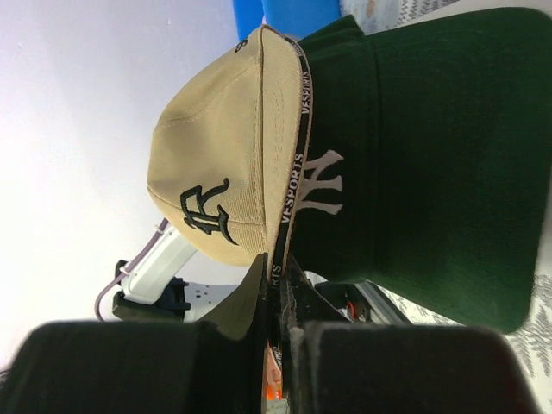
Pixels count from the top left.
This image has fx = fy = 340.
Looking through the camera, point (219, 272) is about 981 millimetres away.
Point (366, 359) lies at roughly 32 millimetres from the camera.
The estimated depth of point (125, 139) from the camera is 805 millimetres.
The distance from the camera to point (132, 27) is 730 millimetres.
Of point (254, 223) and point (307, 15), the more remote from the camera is point (307, 15).
